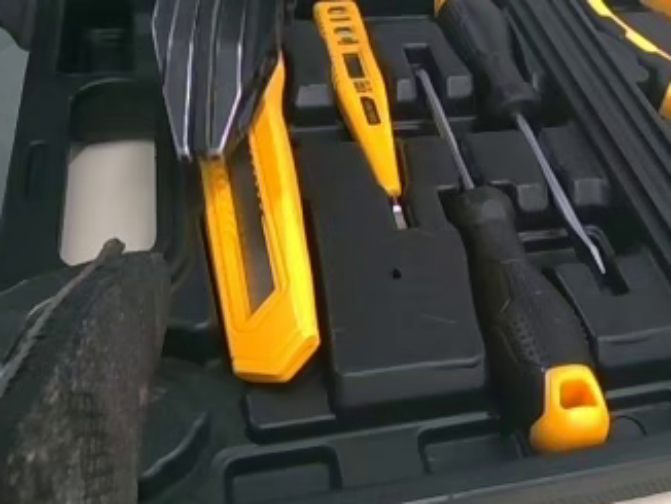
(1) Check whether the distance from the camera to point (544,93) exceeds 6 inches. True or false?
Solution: true
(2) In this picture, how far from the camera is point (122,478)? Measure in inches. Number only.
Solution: 3.3
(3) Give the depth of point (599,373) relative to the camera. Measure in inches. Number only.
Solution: 8.0
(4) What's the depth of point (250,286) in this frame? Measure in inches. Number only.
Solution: 8.5
